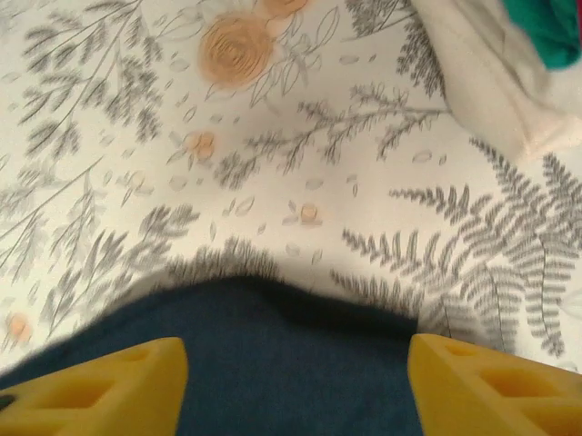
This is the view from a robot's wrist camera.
[request] Must the end effector translate rightward to align with the white t-shirt at (482, 82)?
[reply] yes
[request] The white t-shirt at (482, 82) — how far ahead of the fingertips along the approach axis? Round it. Don't use digits.
[reply] nine centimetres
[request] Using the camera on the wrist, should the hand be nudged up or down to point right at the white t-shirt at (482, 82)?
[reply] up
